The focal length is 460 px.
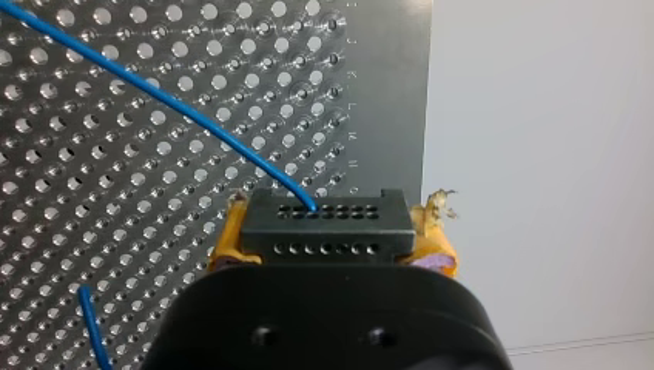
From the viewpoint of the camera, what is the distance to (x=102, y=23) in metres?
0.27

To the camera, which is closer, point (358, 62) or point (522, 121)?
point (358, 62)

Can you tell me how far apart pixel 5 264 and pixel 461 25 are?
384 mm

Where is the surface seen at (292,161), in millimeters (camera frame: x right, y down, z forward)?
(-25, -25, 320)

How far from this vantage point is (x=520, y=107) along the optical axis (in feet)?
1.33

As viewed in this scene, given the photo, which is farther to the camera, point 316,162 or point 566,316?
point 566,316

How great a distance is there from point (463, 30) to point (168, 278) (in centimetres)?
29.9

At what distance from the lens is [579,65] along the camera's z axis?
15.44 inches

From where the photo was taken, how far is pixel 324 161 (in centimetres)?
32.3

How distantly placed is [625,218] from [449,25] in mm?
277

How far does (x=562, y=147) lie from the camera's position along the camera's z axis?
1.395 ft

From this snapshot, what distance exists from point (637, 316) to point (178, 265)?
20.37 inches

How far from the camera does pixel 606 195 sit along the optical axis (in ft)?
1.49

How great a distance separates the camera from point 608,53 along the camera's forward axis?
39.0 centimetres

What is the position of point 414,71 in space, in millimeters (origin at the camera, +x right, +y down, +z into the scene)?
(56, -82, 303)

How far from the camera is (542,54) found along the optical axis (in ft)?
1.26

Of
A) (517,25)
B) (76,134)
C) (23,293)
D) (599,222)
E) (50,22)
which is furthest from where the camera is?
(599,222)

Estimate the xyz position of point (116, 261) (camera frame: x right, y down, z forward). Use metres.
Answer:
(-0.154, 0.046, 0.339)

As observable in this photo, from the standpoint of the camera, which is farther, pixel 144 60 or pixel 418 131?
pixel 418 131

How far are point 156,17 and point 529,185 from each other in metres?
0.35

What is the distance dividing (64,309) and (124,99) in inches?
6.81

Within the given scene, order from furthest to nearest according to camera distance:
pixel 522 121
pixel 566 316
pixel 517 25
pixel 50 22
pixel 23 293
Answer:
1. pixel 566 316
2. pixel 522 121
3. pixel 517 25
4. pixel 23 293
5. pixel 50 22

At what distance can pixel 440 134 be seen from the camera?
1.334 ft
